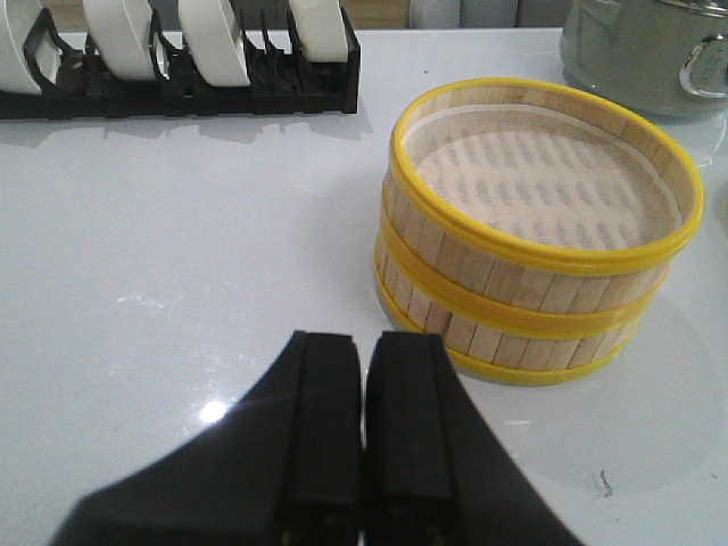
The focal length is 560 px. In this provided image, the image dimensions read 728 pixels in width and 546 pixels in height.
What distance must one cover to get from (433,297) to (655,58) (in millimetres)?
462

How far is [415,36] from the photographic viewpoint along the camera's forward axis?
83.4 centimetres

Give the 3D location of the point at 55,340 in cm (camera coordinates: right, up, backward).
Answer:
(-22.2, -6.7, -40.3)

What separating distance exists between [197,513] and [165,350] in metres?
0.37

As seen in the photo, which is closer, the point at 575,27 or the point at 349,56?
the point at 349,56

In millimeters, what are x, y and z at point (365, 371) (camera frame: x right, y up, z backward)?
(1, -90, -408)

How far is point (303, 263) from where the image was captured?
0.48 metres

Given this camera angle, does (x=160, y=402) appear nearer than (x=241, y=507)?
No

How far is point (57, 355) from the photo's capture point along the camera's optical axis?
39.5cm

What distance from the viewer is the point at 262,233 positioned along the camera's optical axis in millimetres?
503

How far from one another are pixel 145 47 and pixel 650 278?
527mm

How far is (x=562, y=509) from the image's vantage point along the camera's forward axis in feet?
1.14

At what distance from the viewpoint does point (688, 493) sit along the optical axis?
360 millimetres

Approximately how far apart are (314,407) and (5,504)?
331 mm

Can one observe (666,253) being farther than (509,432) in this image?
No

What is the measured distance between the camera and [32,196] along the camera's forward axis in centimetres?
51.3

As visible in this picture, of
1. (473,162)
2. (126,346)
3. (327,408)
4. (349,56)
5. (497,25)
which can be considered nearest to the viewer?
(327,408)

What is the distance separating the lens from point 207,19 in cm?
57.2

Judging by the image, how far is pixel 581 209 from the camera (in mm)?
414

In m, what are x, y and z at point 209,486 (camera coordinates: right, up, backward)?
(-0.019, -0.029, -0.067)

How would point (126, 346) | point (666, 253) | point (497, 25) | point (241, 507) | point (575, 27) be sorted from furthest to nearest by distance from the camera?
point (497, 25) > point (575, 27) > point (126, 346) > point (666, 253) > point (241, 507)

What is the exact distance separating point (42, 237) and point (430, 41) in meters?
0.59

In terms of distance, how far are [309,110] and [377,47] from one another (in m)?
0.21
